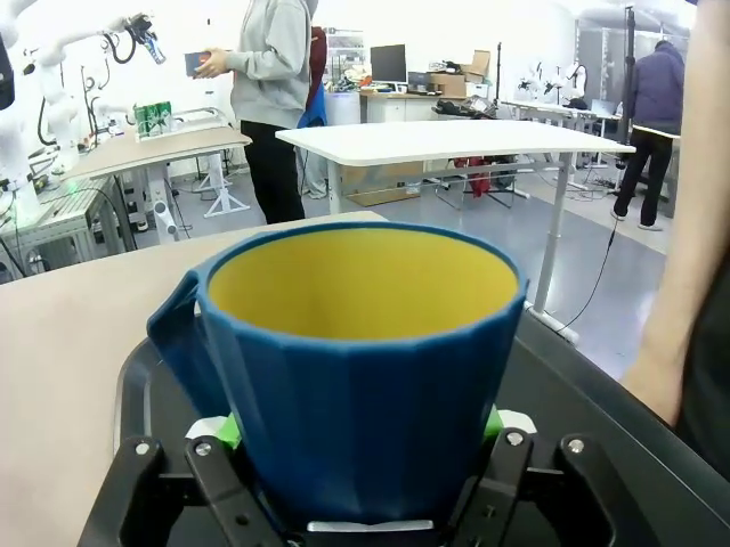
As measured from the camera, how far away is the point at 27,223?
101.6 centimetres

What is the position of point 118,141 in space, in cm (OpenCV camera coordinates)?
(-115.5, -66.7, 159.5)

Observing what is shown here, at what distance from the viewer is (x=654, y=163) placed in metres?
2.539

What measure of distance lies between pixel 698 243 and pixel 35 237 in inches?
60.02

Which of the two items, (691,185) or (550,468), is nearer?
(550,468)

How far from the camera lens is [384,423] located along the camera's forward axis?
7.0 centimetres

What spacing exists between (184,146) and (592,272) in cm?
220.3

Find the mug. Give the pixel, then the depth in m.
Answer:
(359, 364), 0.063 m

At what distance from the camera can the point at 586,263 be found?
2.300 metres

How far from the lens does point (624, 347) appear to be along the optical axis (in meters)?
1.578

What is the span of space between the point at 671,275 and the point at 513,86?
494.5 centimetres

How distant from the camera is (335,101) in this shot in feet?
10.931

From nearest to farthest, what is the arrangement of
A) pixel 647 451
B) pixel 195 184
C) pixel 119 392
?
pixel 647 451, pixel 119 392, pixel 195 184

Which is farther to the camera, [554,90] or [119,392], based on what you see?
[554,90]

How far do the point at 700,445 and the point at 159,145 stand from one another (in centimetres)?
153.5

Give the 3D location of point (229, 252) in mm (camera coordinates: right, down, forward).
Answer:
(-35, -8, 103)

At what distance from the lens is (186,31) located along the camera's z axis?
268.3 centimetres

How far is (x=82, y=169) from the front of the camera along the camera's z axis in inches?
40.61
